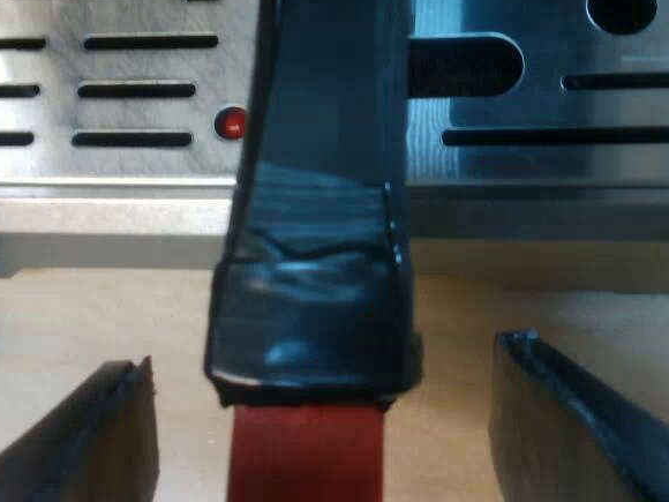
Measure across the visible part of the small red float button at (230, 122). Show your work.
True span ≈ 1.0 cm
Edges: (230, 106), (230, 140)
Span in pixels = 140 − 106 = 34 px
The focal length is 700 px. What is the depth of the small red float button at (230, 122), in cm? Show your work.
Distance = focal length × true span / span in pixels = 700 × 1.0 / 34 = 20.6 cm
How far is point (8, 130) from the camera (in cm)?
21.7
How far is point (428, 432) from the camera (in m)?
0.238
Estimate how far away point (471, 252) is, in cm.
20.4
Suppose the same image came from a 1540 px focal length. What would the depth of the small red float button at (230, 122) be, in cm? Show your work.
Distance = focal length × true span / span in pixels = 1540 × 1.0 / 34 = 45.3 cm
